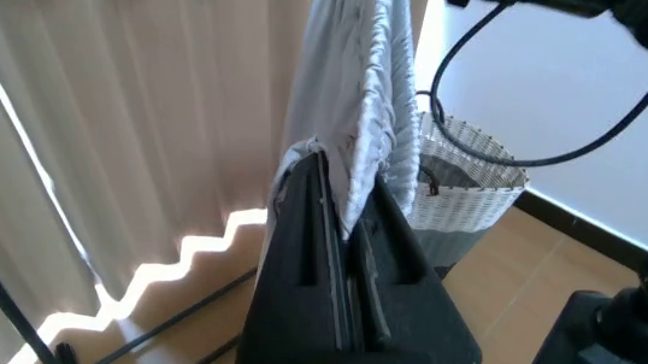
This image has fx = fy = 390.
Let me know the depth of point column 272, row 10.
Approximately 1023 mm.
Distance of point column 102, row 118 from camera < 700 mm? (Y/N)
N
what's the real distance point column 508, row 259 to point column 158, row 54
I get 1208 mm.
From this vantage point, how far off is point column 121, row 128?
About 882 mm.
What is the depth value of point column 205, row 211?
Close to 1201 mm.
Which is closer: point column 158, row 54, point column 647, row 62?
Point column 158, row 54 is closer to the camera.
